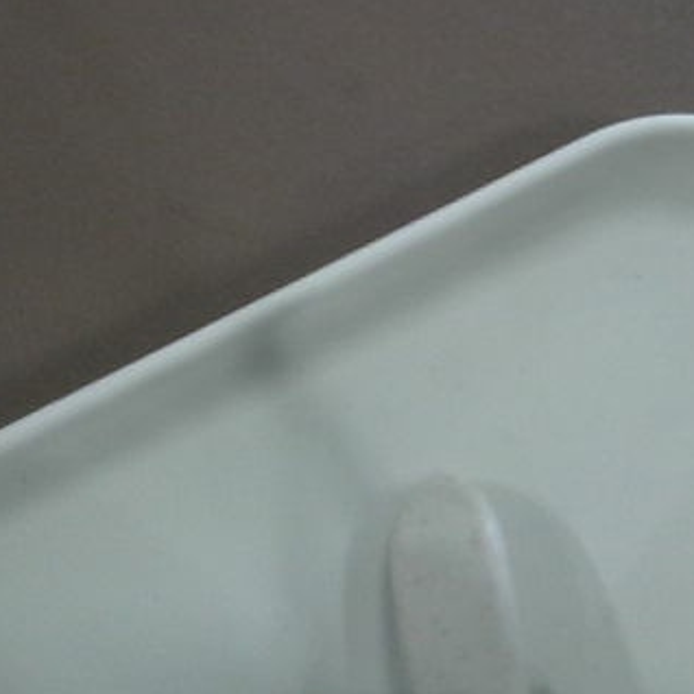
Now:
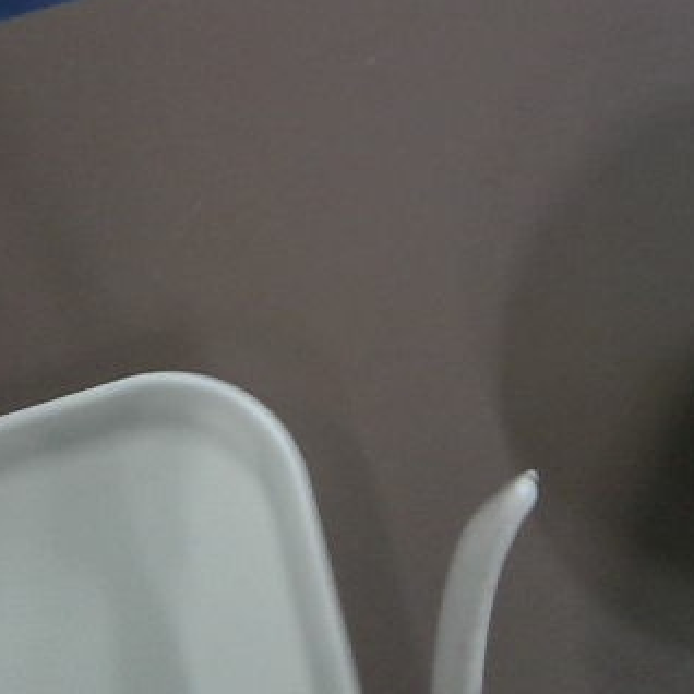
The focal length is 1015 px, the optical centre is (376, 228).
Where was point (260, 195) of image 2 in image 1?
out of view
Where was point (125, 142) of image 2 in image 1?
out of view
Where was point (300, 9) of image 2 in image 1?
out of view
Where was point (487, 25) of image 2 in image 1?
out of view
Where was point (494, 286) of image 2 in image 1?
out of view
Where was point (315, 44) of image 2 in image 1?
out of view
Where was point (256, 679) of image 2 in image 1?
out of view
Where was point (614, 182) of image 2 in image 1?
out of view
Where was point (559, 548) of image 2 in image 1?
out of view
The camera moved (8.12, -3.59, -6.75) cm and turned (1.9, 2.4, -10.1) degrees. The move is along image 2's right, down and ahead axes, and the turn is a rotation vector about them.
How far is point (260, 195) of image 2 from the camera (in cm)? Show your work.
Match in image 1: out of view, so can't triangulate
Depth ≈ 24.2 cm
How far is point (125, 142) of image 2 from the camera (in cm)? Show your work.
Match in image 1: out of view, so can't triangulate
Depth ≈ 23.9 cm
